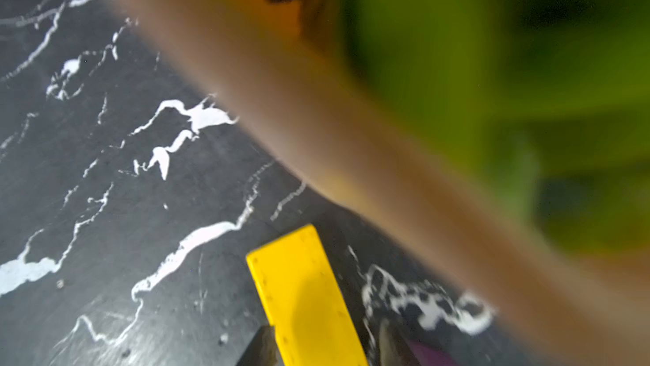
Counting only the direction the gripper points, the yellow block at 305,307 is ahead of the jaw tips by 1.8 centimetres.
